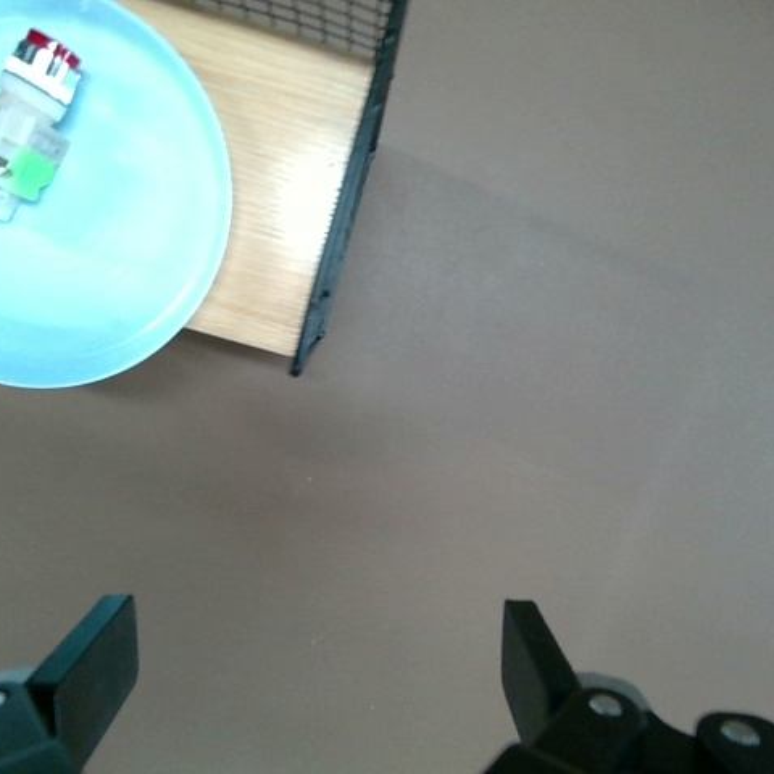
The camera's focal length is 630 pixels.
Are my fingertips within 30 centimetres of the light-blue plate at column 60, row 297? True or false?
True
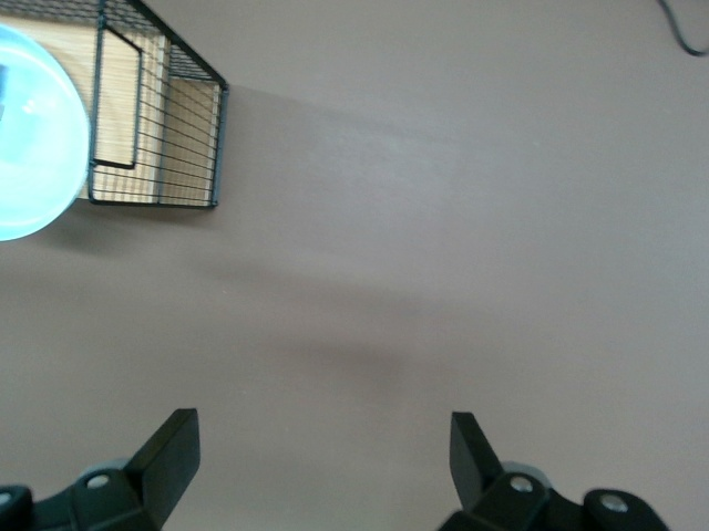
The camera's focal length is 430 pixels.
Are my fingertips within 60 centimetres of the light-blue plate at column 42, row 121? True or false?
True
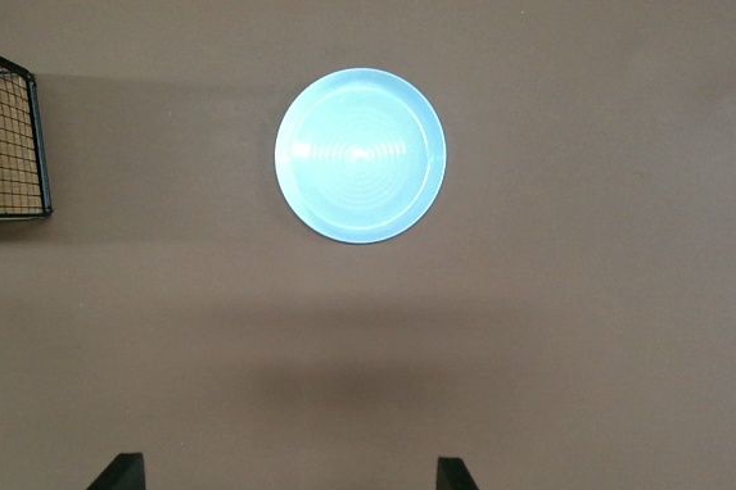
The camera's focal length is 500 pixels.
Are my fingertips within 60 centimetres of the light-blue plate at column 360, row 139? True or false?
True
